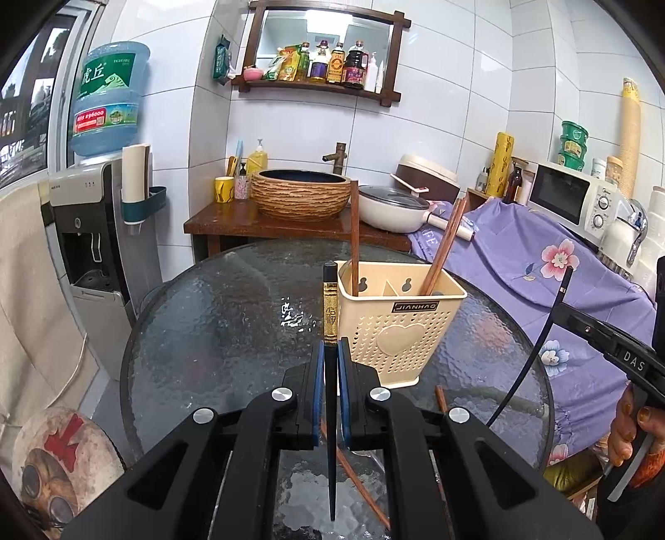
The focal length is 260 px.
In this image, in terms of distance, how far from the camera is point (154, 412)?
0.22 metres

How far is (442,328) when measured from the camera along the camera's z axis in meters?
0.27

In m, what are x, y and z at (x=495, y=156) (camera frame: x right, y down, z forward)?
(0.838, -0.633, 1.001)

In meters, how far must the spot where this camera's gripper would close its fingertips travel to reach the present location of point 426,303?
0.15

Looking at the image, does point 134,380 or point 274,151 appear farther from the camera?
point 274,151

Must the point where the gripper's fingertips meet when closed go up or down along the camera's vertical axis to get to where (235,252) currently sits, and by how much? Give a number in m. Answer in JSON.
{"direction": "up", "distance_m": 0.103}

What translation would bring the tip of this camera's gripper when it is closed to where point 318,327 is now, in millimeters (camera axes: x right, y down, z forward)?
(-22, 45, 287)

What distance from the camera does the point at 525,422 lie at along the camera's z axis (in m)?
0.26

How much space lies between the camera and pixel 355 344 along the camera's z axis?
25.6 cm

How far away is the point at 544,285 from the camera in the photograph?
64.5 centimetres

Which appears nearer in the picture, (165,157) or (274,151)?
(165,157)

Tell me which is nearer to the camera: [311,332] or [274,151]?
[311,332]

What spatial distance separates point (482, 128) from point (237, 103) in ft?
4.22

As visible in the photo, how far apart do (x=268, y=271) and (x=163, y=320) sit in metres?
0.26

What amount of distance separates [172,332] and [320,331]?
0.804 ft

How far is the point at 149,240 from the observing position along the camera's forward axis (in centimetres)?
77.1

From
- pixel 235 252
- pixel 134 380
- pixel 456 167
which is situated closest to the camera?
pixel 134 380

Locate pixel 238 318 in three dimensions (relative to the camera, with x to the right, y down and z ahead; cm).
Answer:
(-15.8, 6.6, 40.7)

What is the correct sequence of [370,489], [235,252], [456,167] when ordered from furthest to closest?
[456,167] → [235,252] → [370,489]

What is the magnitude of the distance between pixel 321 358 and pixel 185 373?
11.22 inches

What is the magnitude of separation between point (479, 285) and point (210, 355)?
810mm

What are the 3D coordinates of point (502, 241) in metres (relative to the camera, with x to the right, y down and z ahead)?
(0.688, -0.153, 0.855)

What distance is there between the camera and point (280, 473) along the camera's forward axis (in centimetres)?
20.2

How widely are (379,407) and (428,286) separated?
0.835 ft

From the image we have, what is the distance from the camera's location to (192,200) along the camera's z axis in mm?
799

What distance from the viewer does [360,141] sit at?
1083mm

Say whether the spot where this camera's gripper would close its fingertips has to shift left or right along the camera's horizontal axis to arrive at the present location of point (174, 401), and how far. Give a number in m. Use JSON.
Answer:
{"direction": "left", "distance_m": 0.196}
